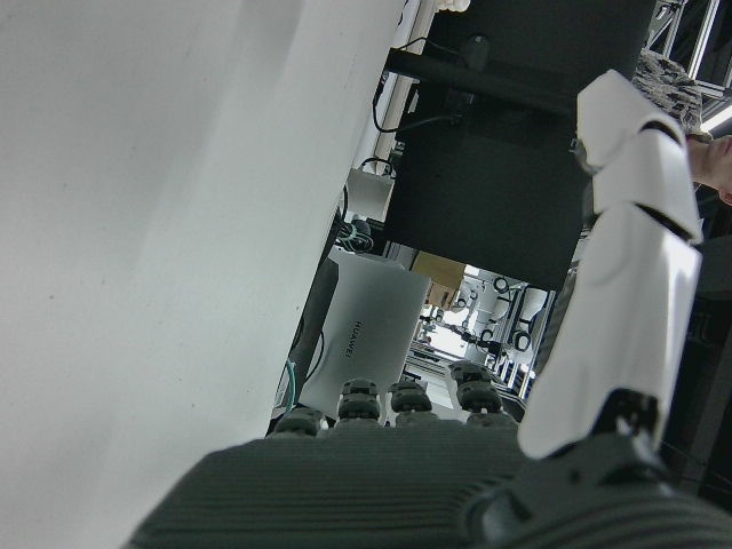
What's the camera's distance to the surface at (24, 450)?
Roughly 24.8cm.
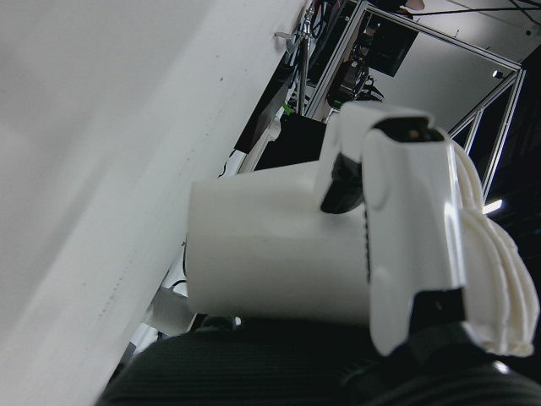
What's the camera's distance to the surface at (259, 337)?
Roughly 9.6cm.
